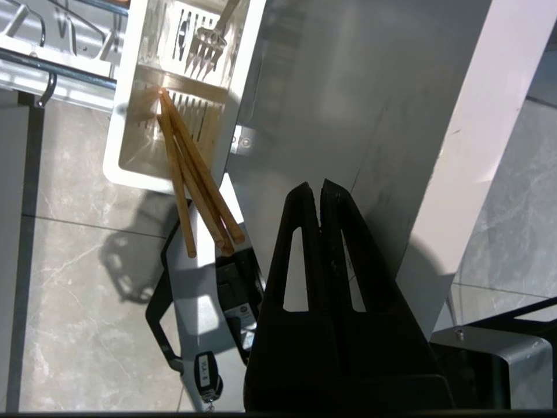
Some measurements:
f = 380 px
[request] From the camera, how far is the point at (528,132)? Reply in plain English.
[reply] Close to 98.3 cm.
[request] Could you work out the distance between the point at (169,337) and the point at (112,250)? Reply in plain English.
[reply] Around 25.1 cm, point to point.
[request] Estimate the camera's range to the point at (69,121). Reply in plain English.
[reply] It's 77.3 cm away.
